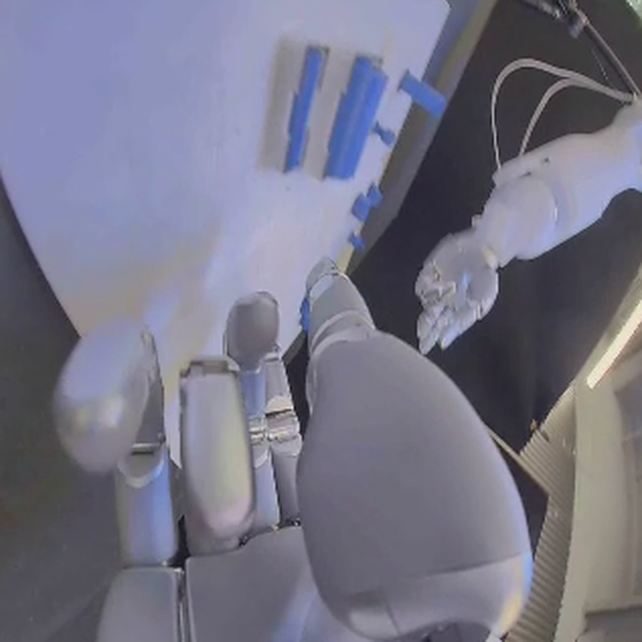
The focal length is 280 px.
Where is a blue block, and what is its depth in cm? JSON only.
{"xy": [361, 100], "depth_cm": 12.1}
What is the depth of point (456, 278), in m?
0.370
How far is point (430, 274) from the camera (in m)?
0.396
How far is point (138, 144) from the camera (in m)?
0.065
